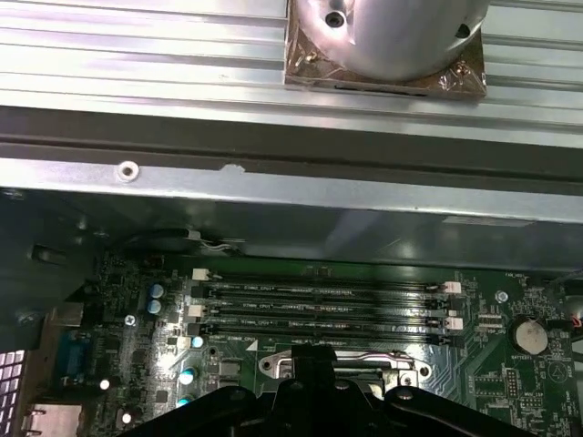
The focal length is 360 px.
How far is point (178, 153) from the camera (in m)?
0.081
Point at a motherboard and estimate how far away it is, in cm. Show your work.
Position in the image: (177, 328)
Opposite edges: (60, 345), (570, 345)
Span in pixels = 570 - 60 = 510 px
True span ≈ 30.9 cm
Distance = focal length × true span / span in pixels = 360 × 30.9 / 510 = 21.8 cm
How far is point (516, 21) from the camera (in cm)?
30.5
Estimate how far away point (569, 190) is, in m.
0.085
